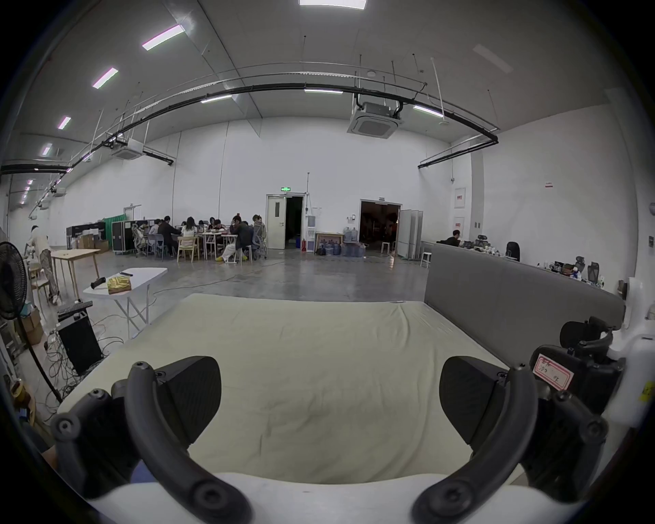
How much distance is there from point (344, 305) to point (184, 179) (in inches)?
339.98

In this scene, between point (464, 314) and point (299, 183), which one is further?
point (299, 183)

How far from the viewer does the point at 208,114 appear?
500.8 centimetres

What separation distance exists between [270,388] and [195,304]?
977mm

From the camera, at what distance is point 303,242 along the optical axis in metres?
7.079

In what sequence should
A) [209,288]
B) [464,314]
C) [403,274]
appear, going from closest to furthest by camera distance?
1. [464,314]
2. [209,288]
3. [403,274]

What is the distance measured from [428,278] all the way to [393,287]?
7.656 feet

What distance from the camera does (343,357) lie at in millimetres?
839

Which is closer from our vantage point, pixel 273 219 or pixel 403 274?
pixel 403 274

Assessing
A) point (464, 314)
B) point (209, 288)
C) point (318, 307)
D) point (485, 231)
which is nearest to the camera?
point (464, 314)

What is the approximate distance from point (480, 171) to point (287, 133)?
782.0cm

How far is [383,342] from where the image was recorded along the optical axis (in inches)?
37.59

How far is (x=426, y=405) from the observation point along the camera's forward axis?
52.4 cm

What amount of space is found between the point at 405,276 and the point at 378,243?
149.96 inches

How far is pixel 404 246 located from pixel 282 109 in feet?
22.287

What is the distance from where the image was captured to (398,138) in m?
6.561

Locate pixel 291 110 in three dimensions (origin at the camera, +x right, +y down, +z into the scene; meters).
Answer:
(-1.332, -5.571, 5.635)

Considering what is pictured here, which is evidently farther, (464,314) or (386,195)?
(386,195)

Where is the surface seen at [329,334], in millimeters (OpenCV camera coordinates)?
(6, 398, 1033)

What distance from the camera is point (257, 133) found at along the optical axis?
19.383 ft

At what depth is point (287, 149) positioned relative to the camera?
6.414 m

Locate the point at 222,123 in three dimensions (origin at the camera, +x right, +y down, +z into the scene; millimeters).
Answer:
(-4303, -5702, 5873)

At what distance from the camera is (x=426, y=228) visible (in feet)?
24.240
